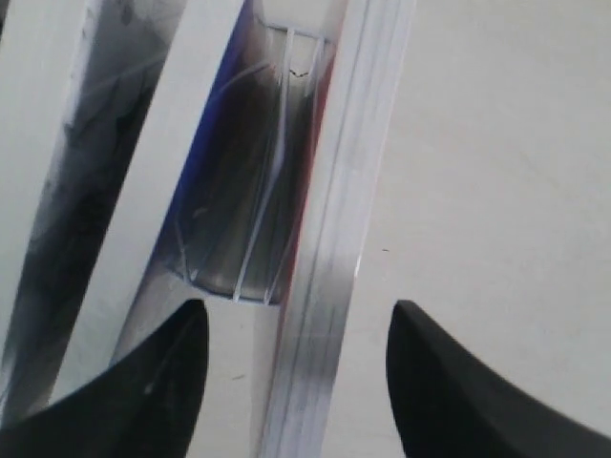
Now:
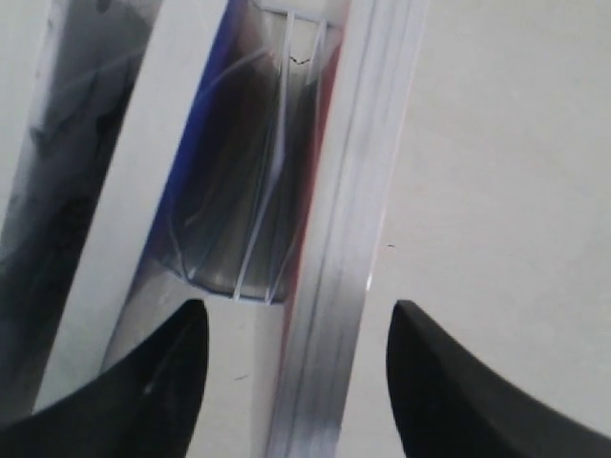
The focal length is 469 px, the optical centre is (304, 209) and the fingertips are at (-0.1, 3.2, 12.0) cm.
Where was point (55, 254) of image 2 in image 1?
[77, 239]
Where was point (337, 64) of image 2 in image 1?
[331, 68]
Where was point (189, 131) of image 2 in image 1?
[200, 132]
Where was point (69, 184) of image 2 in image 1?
[91, 177]
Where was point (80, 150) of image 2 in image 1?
[102, 147]
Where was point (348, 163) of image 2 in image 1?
[339, 167]
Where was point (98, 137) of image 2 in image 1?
[117, 137]
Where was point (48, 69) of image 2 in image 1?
[80, 72]
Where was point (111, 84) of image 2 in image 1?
[129, 90]
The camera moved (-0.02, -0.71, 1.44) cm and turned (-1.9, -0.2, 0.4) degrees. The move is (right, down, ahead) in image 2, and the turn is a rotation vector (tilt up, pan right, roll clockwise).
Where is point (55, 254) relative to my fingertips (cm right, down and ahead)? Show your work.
Match in image 1: (77, 239)
Lens distortion: small
Without the rotation = (77, 239) rotated by (1.9, 0.2, -0.4) degrees = (80, 225)
Disparity in y = 225 − 254 = -29 px
Pixels from centre = 225 − 209 = 16 px
Depth = (focal length × move down − pixels from centre × move ahead) ÷ disparity = (469 × (-0.71) − 16 × 1.44) ÷ (-29) = (-332.99 − 23.04) ÷ (-29) = -356.03 ÷ (-29) = 12.3 cm
Right of the camera = (x − centre x) × depth ÷ focal length = (55 − 304) × 12.3 ÷ 469 = -6.5 cm
Down from the camera = (y − centre y) × depth ÷ focal length = (254 − 209) × 12.3 ÷ 469 = 1.2 cm
Offset = (right, down, depth) − fingertips = (-6.5, 1.2, 12.3) − (-0.1, 3.2, 12.0) = (-6.4, -2.0, 0.3) cm
Between the fingers? no
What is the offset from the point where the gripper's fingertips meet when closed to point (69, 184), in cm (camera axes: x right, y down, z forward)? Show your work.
Match in image 1: (91, 177)
Lens distortion: small
Without the rotation = (91, 177) rotated by (1.9, 0.2, -0.4) degrees = (92, 163)
Disparity in x = 92 − 69 = 23 px
Pixels from centre = 92 − 304 = -212 px
Depth = (focal length × move right − pixels from centre × move ahead) ÷ disparity = (469 × (-0.02) − (-212) × 1.44) ÷ 23 = (-9.38 − (-305.28)) ÷ 23 = 295.9 ÷ 23 = 12.9 cm
Right of the camera = (x − centre x) × depth ÷ focal length = (69 − 304) × 12.9 ÷ 469 = -6.5 cm
Down from the camera = (y − centre y) × depth ÷ focal length = (184 − 209) × 12.9 ÷ 469 = -0.7 cm
Offset = (right, down, depth) − fingertips = (-6.5, -0.7, 12.9) − (-0.1, 3.2, 12.0) = (-6.4, -3.9, 0.9) cm
Between the fingers? no
